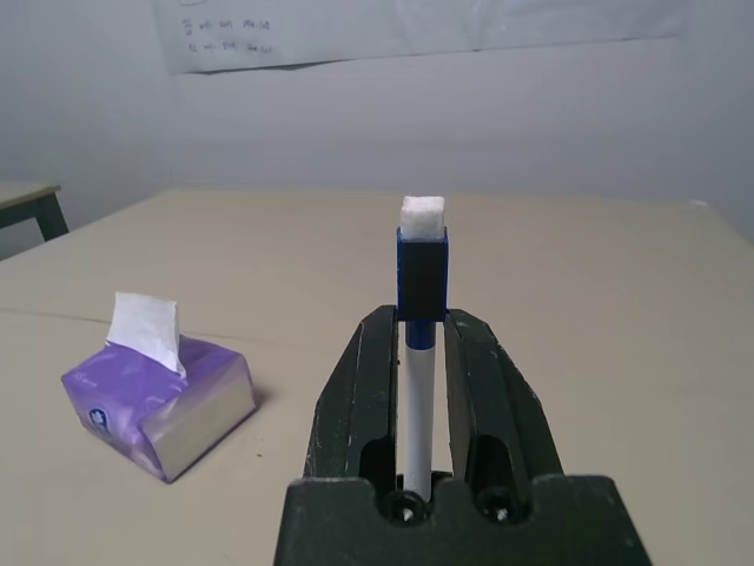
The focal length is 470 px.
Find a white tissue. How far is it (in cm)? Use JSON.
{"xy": [145, 321], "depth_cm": 38.1}
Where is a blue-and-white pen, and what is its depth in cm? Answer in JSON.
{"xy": [422, 235], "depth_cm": 10.8}
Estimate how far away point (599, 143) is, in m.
1.22
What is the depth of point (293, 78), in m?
1.35
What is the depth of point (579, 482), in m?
0.06
